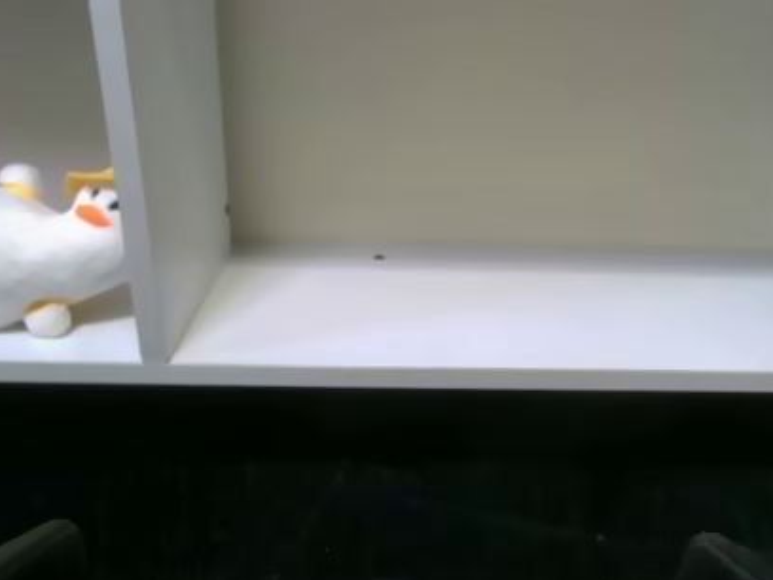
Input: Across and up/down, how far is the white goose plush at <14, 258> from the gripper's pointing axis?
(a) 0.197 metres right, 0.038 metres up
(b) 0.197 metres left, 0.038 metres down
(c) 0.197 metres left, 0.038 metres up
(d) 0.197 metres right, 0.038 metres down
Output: b
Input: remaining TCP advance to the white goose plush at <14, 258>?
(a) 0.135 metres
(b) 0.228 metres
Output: b
